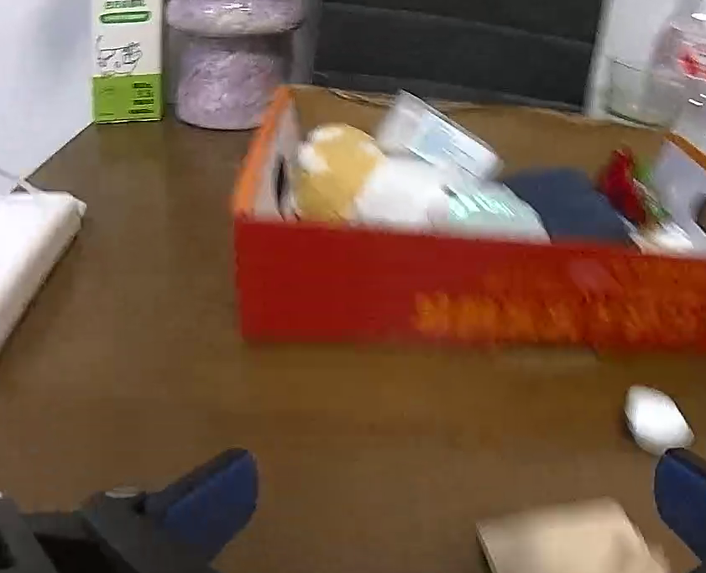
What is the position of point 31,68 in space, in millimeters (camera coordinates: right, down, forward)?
(-396, -258, 655)

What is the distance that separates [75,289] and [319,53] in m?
0.309

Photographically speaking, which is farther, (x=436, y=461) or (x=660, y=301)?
(x=660, y=301)

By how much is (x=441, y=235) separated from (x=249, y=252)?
3.39 inches

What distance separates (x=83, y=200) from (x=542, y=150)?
1.180 ft

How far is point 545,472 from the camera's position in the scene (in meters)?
0.250

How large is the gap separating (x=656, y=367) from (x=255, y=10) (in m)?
0.429

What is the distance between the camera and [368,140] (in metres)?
0.414

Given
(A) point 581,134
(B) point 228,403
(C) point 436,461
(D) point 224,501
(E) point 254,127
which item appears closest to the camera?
(D) point 224,501

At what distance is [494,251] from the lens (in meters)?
0.279

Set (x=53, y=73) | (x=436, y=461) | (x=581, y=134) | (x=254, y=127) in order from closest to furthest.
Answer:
1. (x=436, y=461)
2. (x=581, y=134)
3. (x=254, y=127)
4. (x=53, y=73)

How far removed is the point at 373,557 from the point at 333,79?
43.7 cm

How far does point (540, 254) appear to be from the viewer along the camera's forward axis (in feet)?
0.918

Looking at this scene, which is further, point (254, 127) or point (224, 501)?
point (254, 127)

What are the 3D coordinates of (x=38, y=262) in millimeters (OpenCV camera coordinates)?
(-184, -15, 333)

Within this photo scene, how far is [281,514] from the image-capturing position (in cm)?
22.9

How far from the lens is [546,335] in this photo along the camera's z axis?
0.311m

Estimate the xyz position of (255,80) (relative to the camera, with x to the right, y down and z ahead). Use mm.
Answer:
(-95, -189, 560)

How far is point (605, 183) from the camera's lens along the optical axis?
0.462 meters

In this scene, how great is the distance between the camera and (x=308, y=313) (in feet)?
0.988

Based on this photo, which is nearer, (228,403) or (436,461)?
(436,461)

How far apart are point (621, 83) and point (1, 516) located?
60.5cm

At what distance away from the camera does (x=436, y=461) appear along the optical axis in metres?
0.255
